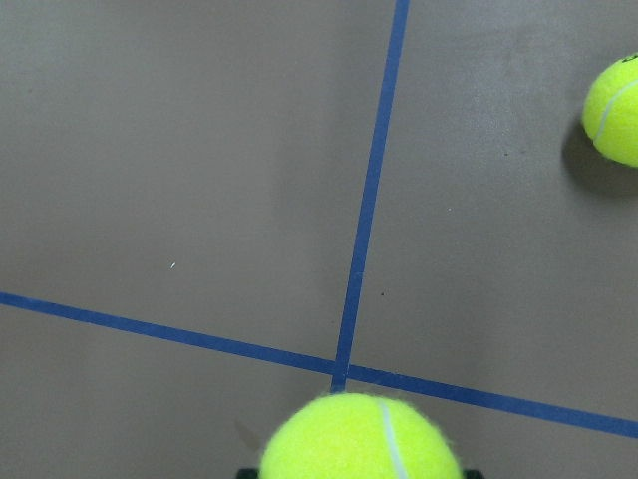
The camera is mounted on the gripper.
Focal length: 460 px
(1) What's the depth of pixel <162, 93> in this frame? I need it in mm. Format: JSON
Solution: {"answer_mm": 390}
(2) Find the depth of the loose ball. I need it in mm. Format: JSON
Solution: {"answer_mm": 264}
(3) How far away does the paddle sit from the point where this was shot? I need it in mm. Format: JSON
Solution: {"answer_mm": null}
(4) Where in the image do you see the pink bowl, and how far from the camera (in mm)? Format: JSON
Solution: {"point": null, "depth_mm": null}
